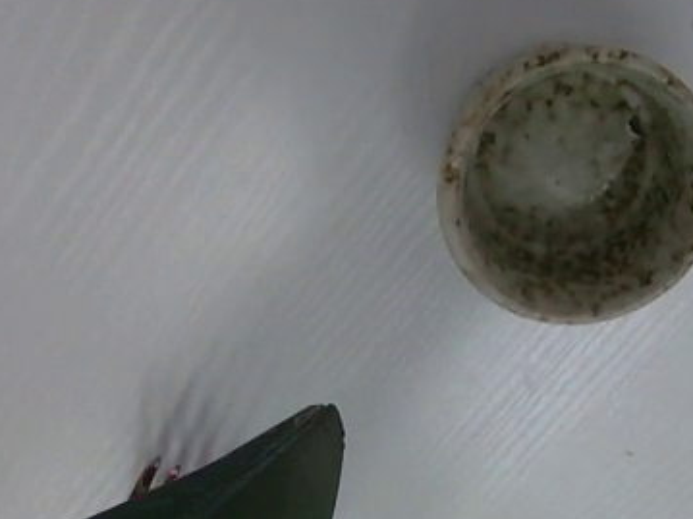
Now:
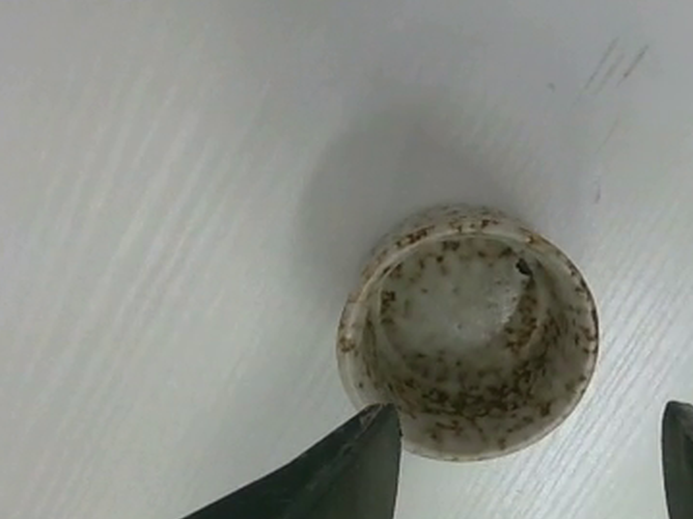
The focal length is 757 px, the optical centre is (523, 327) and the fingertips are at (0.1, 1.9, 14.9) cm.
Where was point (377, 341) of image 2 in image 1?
[469, 185]
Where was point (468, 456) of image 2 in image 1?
[556, 317]
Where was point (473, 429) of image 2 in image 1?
[564, 291]
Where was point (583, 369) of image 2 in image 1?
out of view
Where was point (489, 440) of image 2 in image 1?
[582, 305]
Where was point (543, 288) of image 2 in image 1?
[653, 151]
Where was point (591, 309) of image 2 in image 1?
out of view
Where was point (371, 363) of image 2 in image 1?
[466, 204]
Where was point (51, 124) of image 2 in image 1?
out of view
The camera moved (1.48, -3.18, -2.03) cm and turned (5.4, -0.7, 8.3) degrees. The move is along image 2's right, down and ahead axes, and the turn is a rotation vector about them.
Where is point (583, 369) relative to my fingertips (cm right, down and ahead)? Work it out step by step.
In image 1: out of view, so can't triangulate
Estimated depth ≈ 21.5 cm
Right of the camera = (x - centre x) * depth / focal length = (583 - 523) * 21.5 / 757 = 1.7 cm
Down from the camera = (y - centre y) * depth / focal length = (369 - 327) * 21.5 / 757 = 1.2 cm
From the fingertips = (right, down, depth) - fingertips = (1.7, 1.2, 21.5) - (0.1, 1.9, 14.9) = (1.6, -0.7, 6.6) cm
Would the fingertips close on that exact spot? no
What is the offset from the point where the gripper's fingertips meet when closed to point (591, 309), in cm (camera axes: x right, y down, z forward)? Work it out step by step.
In image 1: out of view, so can't triangulate
Estimated depth ≈ 20.8 cm
Right of the camera = (x - centre x) * depth / focal length = (591 - 523) * 20.8 / 757 = 1.9 cm
Down from the camera = (y - centre y) * depth / focal length = (309 - 327) * 20.8 / 757 = -0.5 cm
From the fingertips = (right, down, depth) - fingertips = (1.9, -0.5, 20.8) - (0.1, 1.9, 14.9) = (1.8, -2.4, 5.9) cm
Would the fingertips close on that exact spot? no
